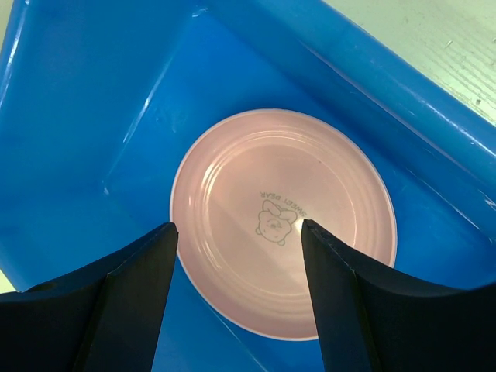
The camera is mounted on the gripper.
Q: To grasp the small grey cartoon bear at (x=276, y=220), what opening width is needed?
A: Approximately 2.9 cm.
